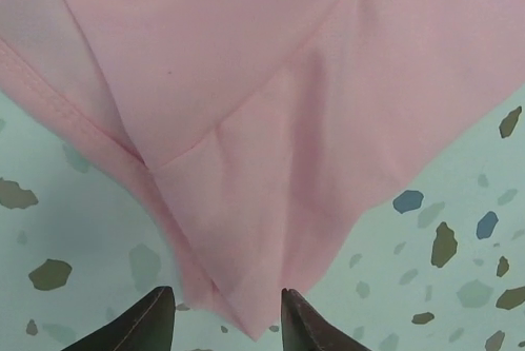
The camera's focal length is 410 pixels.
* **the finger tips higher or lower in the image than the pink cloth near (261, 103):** lower
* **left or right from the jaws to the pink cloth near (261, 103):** right
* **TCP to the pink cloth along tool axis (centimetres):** 7
